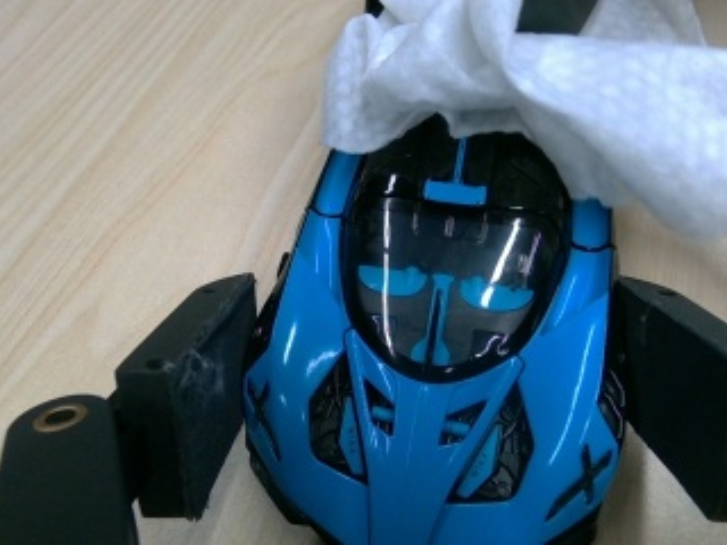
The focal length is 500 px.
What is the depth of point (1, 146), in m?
0.159
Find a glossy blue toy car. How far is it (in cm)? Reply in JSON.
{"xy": [435, 396], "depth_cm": 7.5}
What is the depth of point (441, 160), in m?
0.089
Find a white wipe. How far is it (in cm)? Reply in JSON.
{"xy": [703, 130], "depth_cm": 7.6}
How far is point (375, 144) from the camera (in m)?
0.089
